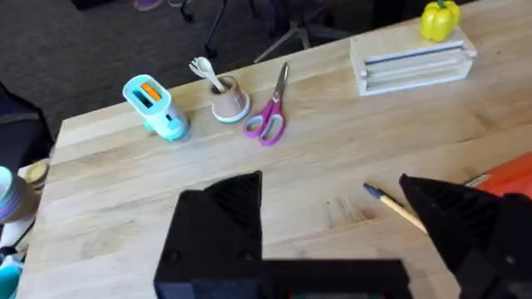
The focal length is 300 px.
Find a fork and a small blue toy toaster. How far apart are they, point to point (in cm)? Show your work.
Fork: at (204, 69), depth ≈ 55.0 cm
Small blue toy toaster: at (155, 105), depth ≈ 54.1 cm
Gap across the image ≈ 10.9 cm
Depth gap = 55.0 − 54.1 = 0.9 cm
Straight-line distance = √(gap across the image² + depth gap²) = √(10.9² + 0.9²) = 10.9 cm
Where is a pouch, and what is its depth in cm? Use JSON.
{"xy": [507, 179], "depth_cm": 35.8}
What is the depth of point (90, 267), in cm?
51.5
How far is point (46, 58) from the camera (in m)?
2.462
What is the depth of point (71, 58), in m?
2.373
